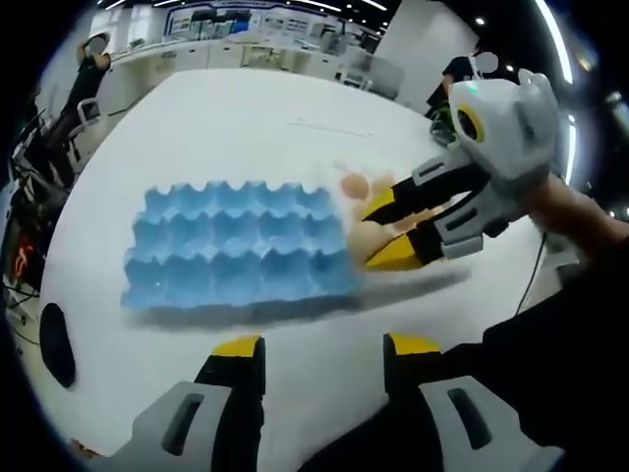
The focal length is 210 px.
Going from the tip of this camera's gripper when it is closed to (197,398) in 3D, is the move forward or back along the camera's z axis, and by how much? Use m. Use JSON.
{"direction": "back", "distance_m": 0.077}

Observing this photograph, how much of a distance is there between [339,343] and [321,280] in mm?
70

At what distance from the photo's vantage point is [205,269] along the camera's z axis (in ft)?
0.54

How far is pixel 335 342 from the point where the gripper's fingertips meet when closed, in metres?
0.09

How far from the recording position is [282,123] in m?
0.41

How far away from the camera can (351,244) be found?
183 mm

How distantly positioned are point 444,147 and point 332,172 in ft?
2.72

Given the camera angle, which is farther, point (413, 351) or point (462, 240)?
point (462, 240)

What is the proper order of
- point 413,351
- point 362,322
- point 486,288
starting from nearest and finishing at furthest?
point 413,351 < point 362,322 < point 486,288

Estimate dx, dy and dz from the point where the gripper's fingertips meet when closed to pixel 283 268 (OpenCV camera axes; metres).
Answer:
(-0.033, -0.022, 0.072)

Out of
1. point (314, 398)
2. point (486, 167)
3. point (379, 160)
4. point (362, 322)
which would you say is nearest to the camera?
point (486, 167)

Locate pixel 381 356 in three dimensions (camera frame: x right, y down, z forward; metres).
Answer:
(0.068, 0.130, 0.200)

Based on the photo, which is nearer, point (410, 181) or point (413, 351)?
point (413, 351)

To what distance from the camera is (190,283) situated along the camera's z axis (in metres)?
0.16

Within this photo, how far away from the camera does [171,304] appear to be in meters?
0.14

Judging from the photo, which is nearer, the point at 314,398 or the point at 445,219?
the point at 445,219

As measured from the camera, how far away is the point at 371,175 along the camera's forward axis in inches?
13.17

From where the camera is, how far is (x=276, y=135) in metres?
0.38

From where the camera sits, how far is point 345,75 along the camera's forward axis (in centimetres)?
209.4

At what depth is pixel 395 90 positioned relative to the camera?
2.10m

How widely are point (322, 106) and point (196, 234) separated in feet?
1.84

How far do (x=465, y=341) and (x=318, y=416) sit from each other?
24.7 centimetres

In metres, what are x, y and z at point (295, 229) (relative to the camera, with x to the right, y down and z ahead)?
(-0.028, -0.011, 0.225)

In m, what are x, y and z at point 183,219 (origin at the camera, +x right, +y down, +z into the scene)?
(-0.142, -0.020, 0.181)

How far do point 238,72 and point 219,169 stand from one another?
70.4cm

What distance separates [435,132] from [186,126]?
0.99 m

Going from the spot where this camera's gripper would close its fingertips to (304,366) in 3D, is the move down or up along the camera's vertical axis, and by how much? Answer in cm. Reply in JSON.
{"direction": "down", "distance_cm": 7.1}
